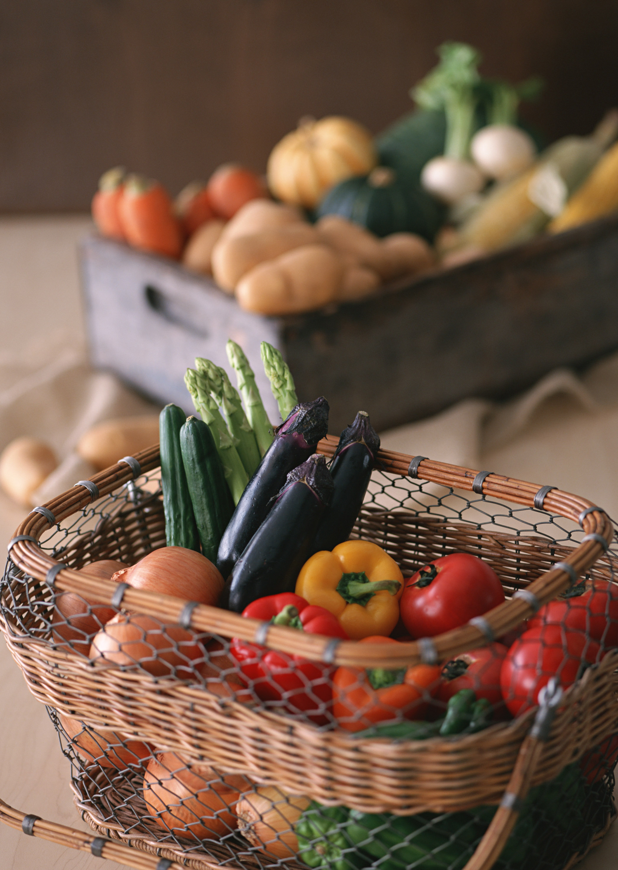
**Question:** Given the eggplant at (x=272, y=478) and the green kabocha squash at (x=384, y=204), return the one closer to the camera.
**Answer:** The closer one is the eggplant.

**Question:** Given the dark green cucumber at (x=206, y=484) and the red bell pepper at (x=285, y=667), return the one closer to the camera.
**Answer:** The closer one is the red bell pepper.

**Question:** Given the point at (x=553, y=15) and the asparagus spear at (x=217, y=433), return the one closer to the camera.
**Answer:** The closer one is the asparagus spear at (x=217, y=433).

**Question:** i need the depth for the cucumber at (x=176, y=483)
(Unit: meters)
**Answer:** Around 1.030 meters.

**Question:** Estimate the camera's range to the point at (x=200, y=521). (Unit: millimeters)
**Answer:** Its depth is about 1028 millimeters.

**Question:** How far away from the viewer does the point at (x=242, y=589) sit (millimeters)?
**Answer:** That's 943 millimeters.

